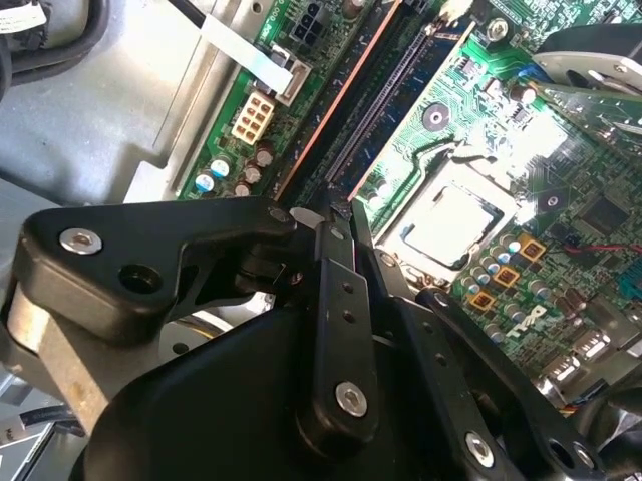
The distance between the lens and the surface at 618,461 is 17.0 centimetres.
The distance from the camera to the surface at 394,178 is 18.4 centimetres.
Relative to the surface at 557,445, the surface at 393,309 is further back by 2.0 centimetres.
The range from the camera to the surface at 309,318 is 8.5 centimetres.
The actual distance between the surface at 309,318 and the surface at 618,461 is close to 17.5 centimetres.
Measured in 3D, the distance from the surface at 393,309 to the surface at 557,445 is 4.4 centimetres.
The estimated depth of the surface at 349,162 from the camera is 17.5 centimetres.
